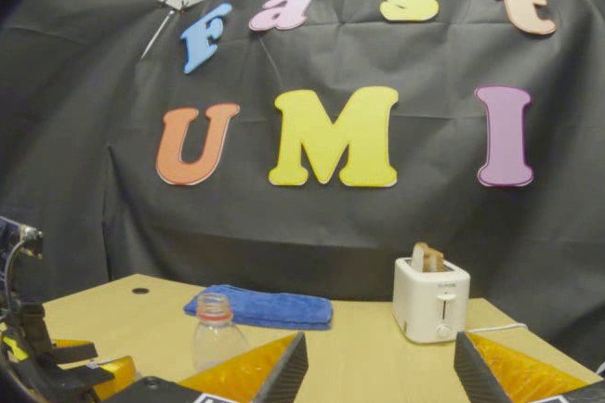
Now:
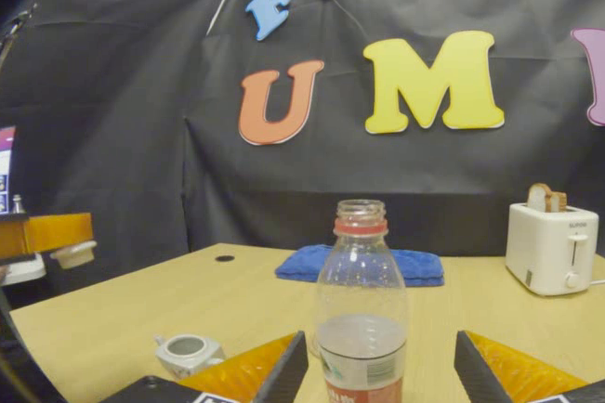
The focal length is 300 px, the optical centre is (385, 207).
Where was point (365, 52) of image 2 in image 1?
[277, 101]
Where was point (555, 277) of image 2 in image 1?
[427, 328]
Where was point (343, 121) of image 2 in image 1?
[250, 169]
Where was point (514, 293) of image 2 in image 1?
[394, 339]
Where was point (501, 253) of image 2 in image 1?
[389, 299]
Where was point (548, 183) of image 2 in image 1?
[429, 242]
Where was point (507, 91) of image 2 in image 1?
[403, 150]
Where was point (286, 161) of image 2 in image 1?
[196, 202]
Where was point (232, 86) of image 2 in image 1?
[155, 120]
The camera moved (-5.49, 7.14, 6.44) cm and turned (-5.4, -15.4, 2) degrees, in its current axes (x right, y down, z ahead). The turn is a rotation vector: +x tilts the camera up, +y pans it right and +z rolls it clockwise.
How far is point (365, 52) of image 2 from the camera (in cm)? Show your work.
Match in image 1: (277, 101)
Lens distortion: too large to triangulate
Depth ≈ 70.8 cm
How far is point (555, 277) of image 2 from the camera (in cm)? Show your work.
Match in image 1: (427, 328)
Lens distortion: too large to triangulate
Depth ≈ 41.1 cm
